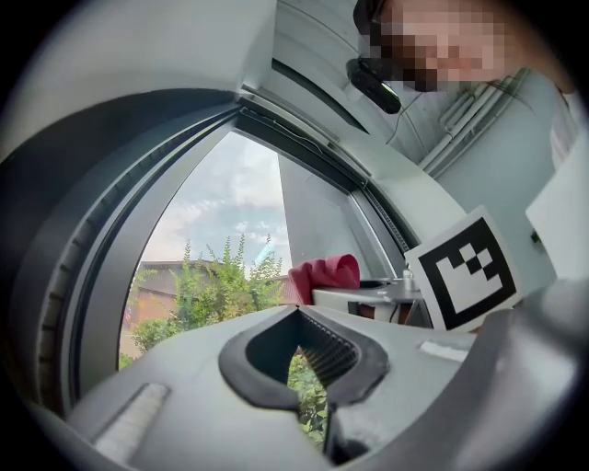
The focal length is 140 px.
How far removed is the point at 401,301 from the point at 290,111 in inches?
23.97

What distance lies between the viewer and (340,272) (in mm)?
161

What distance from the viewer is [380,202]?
23.89 inches

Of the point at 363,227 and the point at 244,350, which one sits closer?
the point at 244,350

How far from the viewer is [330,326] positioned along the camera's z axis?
71mm

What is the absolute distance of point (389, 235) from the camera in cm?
49.6

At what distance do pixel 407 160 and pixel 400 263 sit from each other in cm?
51.8

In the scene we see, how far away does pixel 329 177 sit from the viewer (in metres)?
0.628

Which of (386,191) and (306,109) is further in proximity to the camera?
(306,109)

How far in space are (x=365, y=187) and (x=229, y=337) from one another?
785mm

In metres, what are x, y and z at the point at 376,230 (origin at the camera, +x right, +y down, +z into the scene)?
(0.352, -0.022, 0.552)

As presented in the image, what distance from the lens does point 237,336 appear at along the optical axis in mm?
60

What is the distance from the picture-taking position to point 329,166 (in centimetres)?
56.2

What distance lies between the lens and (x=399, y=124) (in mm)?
1178

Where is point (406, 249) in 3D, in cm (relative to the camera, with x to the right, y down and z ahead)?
(41.0, 5.3, 43.4)

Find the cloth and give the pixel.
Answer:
[325, 273]

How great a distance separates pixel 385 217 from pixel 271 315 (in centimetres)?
61.8

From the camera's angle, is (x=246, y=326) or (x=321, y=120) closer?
(x=246, y=326)
